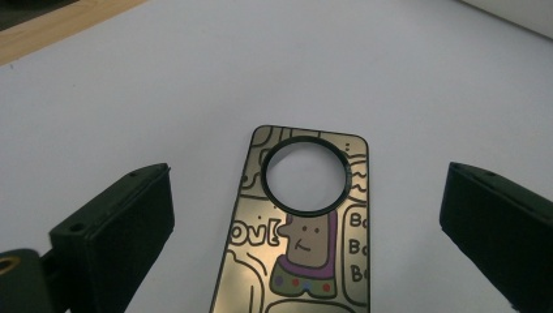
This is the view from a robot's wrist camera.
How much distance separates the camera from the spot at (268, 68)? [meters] 0.242 m
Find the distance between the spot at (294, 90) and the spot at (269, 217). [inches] 4.4 in
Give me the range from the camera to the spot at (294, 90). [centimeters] 22.8 cm
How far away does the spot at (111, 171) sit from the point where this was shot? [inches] 7.7 in
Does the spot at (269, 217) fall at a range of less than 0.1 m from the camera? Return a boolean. false
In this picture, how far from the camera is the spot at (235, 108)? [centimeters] 22.0 cm
